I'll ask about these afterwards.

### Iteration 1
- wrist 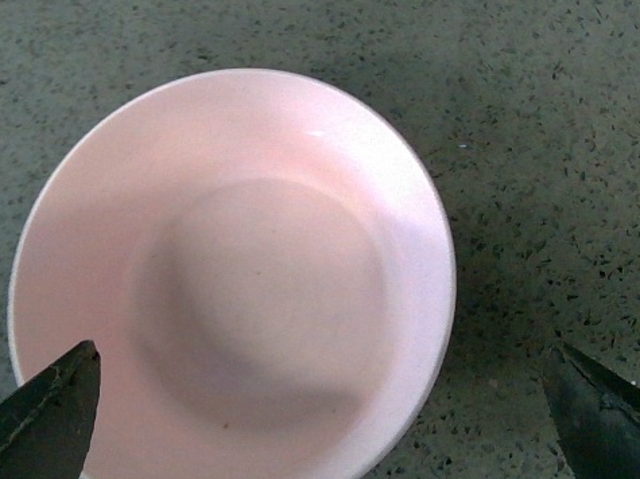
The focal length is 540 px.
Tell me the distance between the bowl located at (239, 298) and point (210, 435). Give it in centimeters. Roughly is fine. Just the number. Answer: 4
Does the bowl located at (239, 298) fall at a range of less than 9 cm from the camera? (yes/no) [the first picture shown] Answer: No.
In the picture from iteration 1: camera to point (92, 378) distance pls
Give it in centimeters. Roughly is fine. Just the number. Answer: 9

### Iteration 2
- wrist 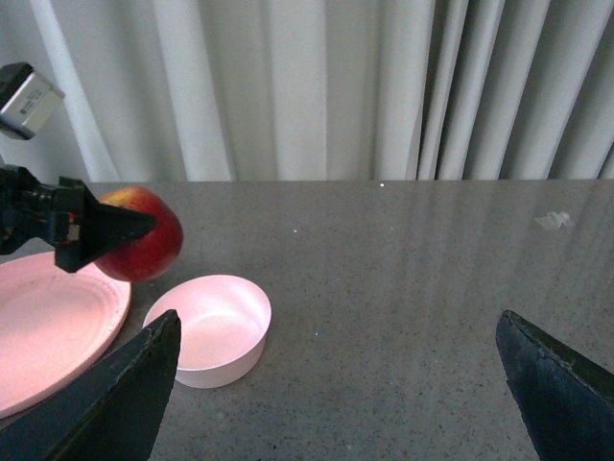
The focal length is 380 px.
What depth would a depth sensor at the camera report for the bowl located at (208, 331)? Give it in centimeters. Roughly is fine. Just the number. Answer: 40
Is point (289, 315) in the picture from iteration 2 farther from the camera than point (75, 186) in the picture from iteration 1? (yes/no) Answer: Yes.
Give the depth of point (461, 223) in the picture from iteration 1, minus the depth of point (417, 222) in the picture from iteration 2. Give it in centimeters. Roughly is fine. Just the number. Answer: -42
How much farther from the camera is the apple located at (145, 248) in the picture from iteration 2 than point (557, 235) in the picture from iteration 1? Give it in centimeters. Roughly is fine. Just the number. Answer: 15
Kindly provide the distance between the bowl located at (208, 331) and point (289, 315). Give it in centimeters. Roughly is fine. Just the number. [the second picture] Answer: 9
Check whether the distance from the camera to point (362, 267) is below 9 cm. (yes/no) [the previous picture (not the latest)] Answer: No.
